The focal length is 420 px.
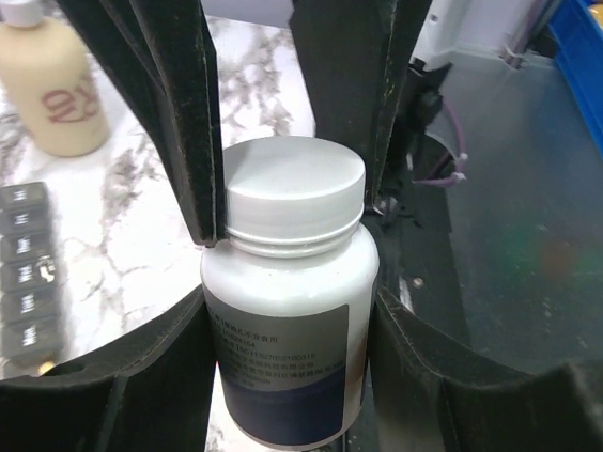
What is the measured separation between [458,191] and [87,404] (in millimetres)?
505

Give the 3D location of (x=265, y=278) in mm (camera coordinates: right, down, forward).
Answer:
(-8, 12, 98)

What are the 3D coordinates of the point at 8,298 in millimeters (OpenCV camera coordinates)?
(-234, 58, 336)

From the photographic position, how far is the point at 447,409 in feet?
0.184

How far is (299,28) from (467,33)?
68.3 centimetres

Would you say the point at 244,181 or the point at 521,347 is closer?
the point at 244,181

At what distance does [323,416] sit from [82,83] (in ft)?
1.324

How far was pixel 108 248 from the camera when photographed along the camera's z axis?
0.399 m

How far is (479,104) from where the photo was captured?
62.1cm

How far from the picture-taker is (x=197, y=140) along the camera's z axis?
84mm

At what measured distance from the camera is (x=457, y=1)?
1.126 ft

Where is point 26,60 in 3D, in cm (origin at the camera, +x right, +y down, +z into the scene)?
(-23.4, -14.1, 36.3)

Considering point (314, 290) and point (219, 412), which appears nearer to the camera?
point (314, 290)

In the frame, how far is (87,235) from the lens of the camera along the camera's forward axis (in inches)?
15.89

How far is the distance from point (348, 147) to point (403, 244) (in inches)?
14.01

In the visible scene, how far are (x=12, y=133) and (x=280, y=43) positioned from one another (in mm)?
373

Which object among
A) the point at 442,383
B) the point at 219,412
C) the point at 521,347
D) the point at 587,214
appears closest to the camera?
the point at 442,383

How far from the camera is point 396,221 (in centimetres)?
46.4

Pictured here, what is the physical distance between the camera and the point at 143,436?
79 mm

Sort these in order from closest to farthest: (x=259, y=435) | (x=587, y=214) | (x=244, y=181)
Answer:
(x=244, y=181)
(x=259, y=435)
(x=587, y=214)

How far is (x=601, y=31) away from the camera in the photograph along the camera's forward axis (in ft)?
2.028

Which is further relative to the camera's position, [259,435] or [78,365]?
[259,435]
